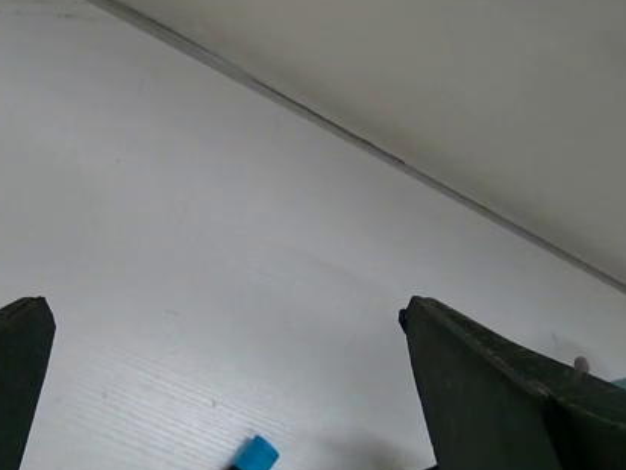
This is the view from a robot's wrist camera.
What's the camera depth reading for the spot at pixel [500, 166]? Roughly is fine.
72 cm, roughly.
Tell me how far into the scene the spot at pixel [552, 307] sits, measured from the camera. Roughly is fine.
74 cm, roughly.
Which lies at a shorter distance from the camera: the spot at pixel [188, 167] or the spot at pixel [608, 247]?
The spot at pixel [188, 167] is in front.
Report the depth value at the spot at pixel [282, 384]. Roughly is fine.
It's roughly 51 cm from the lens.
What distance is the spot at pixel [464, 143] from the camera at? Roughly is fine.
I'd estimate 69 cm.
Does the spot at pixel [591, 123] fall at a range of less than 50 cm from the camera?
No
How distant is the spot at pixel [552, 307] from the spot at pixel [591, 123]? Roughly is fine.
I get 23 cm.
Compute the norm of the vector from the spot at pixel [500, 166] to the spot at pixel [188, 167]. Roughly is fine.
My estimate is 37 cm.
